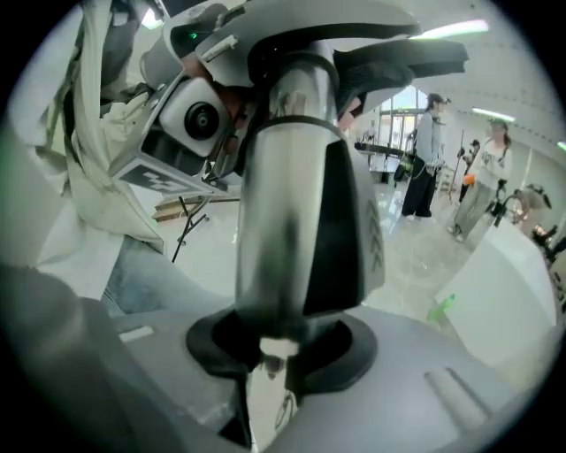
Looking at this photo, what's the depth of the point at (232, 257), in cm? approx. 113.0cm
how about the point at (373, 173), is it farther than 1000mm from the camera yes
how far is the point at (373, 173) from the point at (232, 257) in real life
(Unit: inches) approx. 127.1in
